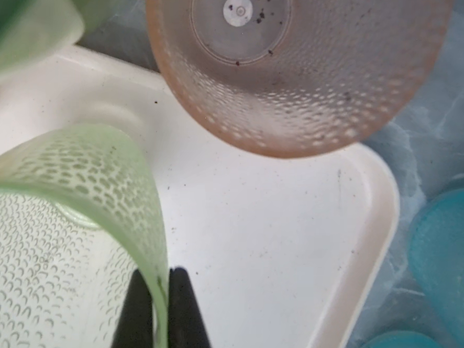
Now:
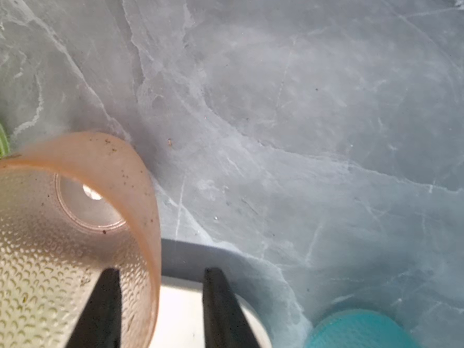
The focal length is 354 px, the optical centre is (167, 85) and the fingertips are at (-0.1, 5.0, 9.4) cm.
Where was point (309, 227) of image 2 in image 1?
[448, 94]
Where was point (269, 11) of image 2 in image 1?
out of view
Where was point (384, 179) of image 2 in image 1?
out of view
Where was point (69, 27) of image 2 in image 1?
out of view
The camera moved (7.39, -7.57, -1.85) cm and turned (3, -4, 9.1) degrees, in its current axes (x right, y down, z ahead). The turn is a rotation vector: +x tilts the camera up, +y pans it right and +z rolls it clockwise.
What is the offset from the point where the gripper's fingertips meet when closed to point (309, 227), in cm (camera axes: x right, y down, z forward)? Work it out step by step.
Same point in image 1: (448, 94)
Lens distortion: small
With the camera's turn undone = (448, 94) rotated by (-3, 4, -9.1) degrees = (490, 64)
Shift in x = 490 - 309 = 181 px
Pixels from centre = 490 - 167 = 323 px
Depth = (focal length × move right - pixels from centre × move ahead) / shift = (354 × 7.39 - 323 × (-1.85)) / 181 = (2616.06 - (-597.55)) / 181 = 3213.61 / 181 = 17.8 cm
Right of the camera ≈ 7.1 cm
Down from the camera ≈ 6.7 cm
Offset = (right, down, depth) - fingertips = (7.1, 6.7, 17.8) - (-0.1, 5.0, 9.4) = (7.2, 1.7, 8.4) cm
Would closing now pinch that exact spot? no
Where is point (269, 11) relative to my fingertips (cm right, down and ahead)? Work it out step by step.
Same point in image 1: out of view, so can't triangulate
Depth ≈ 16.6 cm
Right of the camera ≈ 4.8 cm
Down from the camera ≈ -3.2 cm
Offset = (right, down, depth) - fingertips = (4.8, -3.2, 16.6) - (-0.1, 5.0, 9.4) = (4.9, -8.2, 7.2) cm
Would closing now pinch that exact spot? no
